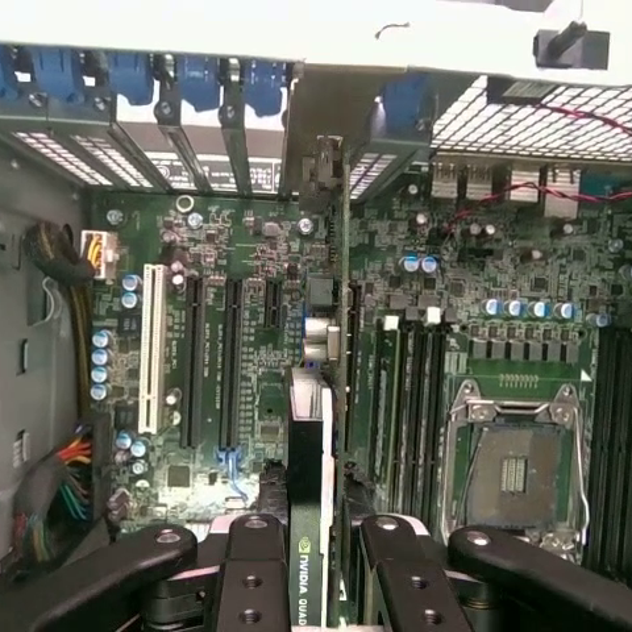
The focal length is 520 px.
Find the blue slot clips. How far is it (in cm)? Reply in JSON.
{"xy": [195, 84], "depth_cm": 15.2}
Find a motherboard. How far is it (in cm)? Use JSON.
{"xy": [498, 278], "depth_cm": 27.9}
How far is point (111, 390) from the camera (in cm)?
27.2
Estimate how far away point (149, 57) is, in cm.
14.8
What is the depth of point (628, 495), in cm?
28.3
